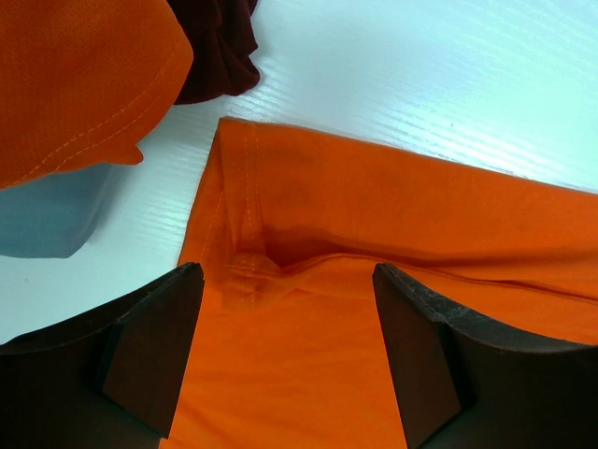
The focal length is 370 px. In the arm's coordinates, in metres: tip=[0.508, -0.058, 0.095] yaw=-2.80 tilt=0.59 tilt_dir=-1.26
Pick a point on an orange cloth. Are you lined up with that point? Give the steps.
Orange cloth: pixel (297, 212)
Spot straight below the gripper: (289, 219)
Gap right in the image ~ 0.005 m
Gap up in the image ~ 0.003 m
Image right, in the arm's axes = (cos(yaw), sin(yaw)) = (cos(-2.80), sin(-2.80)) = (-0.942, -0.335)
Image up, in the arm's axes = (-sin(yaw), cos(yaw)) = (0.335, -0.942)
Move = gap right * image right + gap up * image up = 0.005 * (-0.942, -0.335) + 0.003 * (0.335, -0.942) = (-0.004, -0.005) m
New position = tip + move = (0.508, -0.058) + (-0.004, -0.005) = (0.504, -0.063) m
Distance to move = sqrt((-0.004)**2 + (-0.005)**2) = 0.006 m
Lined up (within 0.02 m)? 0.006 < 0.02, so yes
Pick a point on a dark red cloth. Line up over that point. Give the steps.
Dark red cloth: pixel (217, 25)
Spot straight below the gripper: (289, 219)
Gap right in the image ~ -0.028 m
Gap up in the image ~ 0.096 m
Image right, in the arm's axes = (cos(yaw), sin(yaw)) = (cos(-2.80), sin(-2.80)) = (-0.942, -0.335)
Image up, in the arm's axes = (-sin(yaw), cos(yaw)) = (0.335, -0.942)
Move = gap right * image right + gap up * image up = -0.028 * (-0.942, -0.335) + 0.096 * (0.335, -0.942) = (0.059, -0.081) m
New position = tip + move = (0.508, -0.058) + (0.059, -0.081) = (0.567, -0.139) m
Distance to move = sqrt(0.059**2 + (-0.081)**2) = 0.100 m
Lined up before the move (within 0.02 m)? 0.100 >= 0.02, so no
